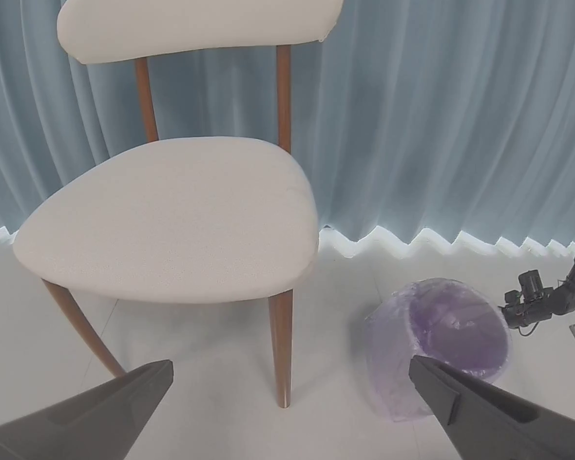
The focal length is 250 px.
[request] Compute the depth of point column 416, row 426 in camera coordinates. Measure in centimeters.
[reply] 44.8 centimeters
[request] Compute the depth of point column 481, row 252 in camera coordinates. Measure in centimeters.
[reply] 89.9 centimeters
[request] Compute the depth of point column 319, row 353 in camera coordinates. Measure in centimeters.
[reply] 61.9 centimeters
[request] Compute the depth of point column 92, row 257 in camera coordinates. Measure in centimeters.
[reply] 25.4 centimeters
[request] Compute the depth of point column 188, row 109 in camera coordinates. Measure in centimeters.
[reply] 60.4 centimeters
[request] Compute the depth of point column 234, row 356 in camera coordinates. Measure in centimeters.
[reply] 61.0 centimeters
